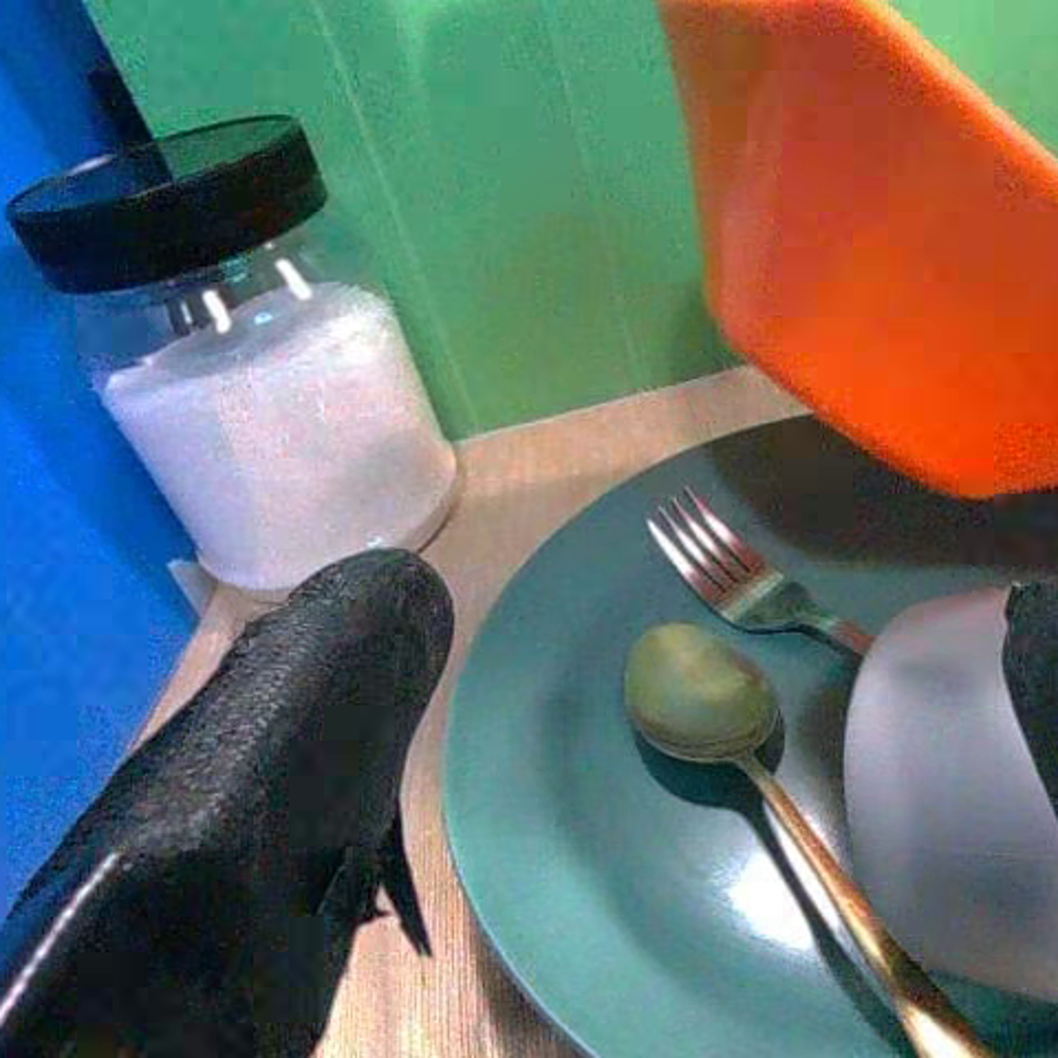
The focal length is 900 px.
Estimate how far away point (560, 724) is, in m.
0.240
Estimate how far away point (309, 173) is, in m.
0.292
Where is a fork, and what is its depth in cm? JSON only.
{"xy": [757, 596], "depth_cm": 27.5}
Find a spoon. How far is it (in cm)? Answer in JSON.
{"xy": [702, 704], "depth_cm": 22.1}
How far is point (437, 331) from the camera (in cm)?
39.2
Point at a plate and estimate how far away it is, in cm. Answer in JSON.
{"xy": [633, 891], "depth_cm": 20.1}
